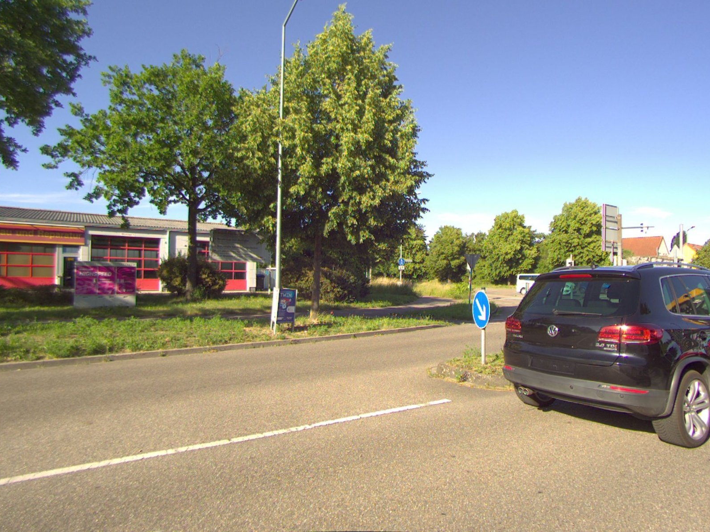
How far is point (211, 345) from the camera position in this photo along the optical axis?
990 centimetres

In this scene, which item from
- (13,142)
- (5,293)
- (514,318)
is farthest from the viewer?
(5,293)

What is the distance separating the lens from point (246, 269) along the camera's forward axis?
32535 mm

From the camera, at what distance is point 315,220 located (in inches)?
537

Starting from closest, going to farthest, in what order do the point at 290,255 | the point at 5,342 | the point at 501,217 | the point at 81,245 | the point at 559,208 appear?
the point at 5,342 → the point at 290,255 → the point at 81,245 → the point at 559,208 → the point at 501,217

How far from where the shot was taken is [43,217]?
25.7 metres

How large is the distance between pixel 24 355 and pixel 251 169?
697 centimetres

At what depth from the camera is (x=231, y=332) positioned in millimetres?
10832

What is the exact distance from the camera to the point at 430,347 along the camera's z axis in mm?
9724

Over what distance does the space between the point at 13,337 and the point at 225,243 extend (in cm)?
1392

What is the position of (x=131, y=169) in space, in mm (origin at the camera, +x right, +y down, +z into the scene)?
(-8369, -3483, 16492)

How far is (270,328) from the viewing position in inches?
457

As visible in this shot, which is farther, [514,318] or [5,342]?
[5,342]

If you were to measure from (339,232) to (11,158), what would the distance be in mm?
8404

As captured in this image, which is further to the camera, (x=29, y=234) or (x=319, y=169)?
(x=29, y=234)

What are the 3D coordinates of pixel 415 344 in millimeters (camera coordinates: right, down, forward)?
(1419, 1765, 10164)

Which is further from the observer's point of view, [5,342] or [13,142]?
[13,142]

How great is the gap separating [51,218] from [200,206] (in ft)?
41.1

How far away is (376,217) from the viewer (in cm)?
1248

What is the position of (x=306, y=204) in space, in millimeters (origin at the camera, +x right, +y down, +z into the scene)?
(-1626, -2020, 14859)

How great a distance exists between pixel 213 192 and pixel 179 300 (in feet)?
15.7

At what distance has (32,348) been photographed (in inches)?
331

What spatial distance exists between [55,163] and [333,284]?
12.5m
